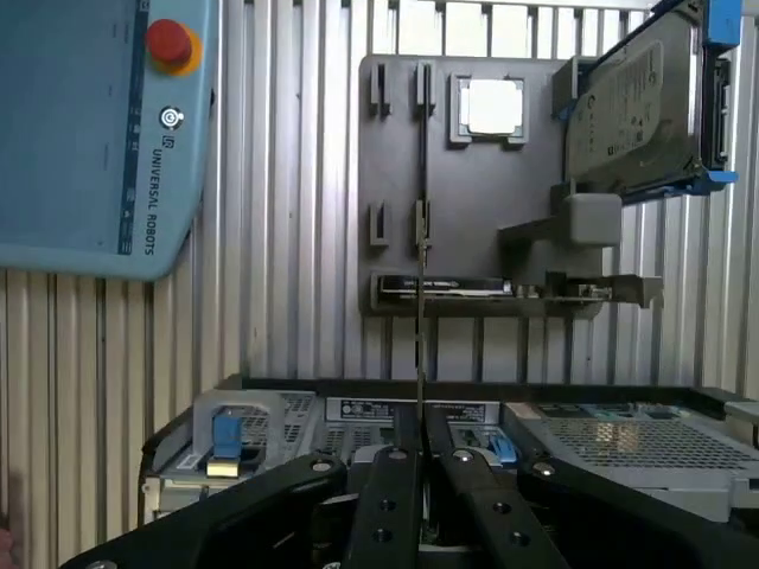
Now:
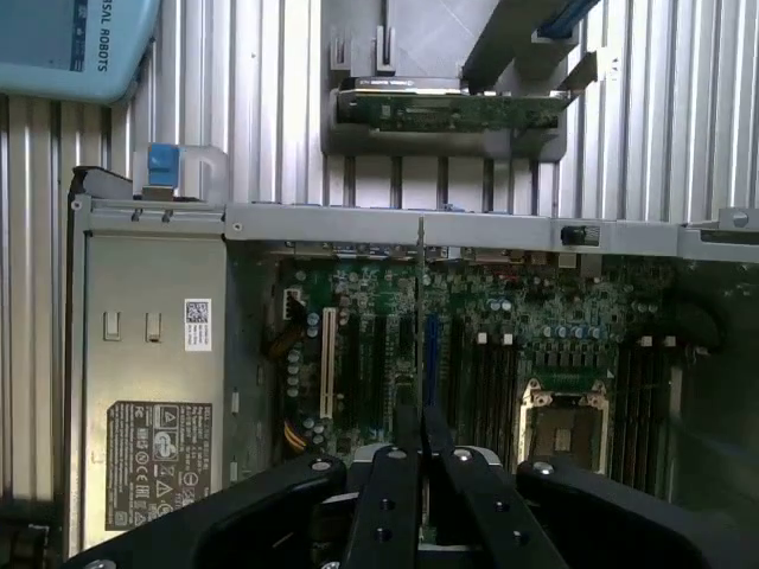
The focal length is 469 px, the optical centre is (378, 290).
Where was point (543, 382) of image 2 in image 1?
hidden
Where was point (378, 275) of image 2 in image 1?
hidden
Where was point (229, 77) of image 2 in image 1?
[268, 241]
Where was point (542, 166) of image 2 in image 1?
[576, 324]
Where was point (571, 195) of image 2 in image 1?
[604, 348]
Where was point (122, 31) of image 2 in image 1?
[168, 218]
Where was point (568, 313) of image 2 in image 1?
hidden
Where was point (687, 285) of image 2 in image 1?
hidden
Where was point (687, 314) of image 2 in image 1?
hidden
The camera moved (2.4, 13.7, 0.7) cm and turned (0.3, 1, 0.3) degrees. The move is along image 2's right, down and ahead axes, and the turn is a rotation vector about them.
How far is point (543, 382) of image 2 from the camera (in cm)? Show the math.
In image 1: hidden, so can't triangulate
Depth by eye ≈ 38.7 cm
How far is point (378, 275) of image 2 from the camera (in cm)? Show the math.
In image 1: hidden, so can't triangulate
Depth by eye ≈ 37.7 cm
